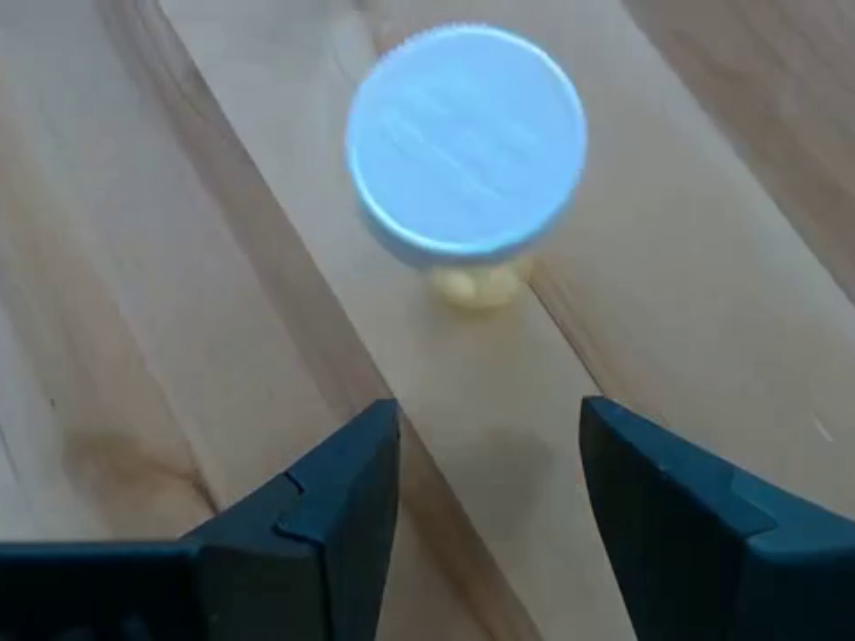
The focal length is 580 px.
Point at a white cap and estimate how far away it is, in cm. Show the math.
Pixel: (465, 127)
Edges: (346, 150), (584, 137)
Size in the image = sqrt((584 - 346)**2 + (150 - 137)**2) = 238 px
Physical size ~ 2.7 cm
Distance = focal length * physical size / size in the image = 580 * 2.7 / 238 = 6.6 cm
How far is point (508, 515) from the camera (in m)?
0.122
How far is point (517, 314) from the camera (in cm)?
12.6
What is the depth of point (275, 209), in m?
0.133
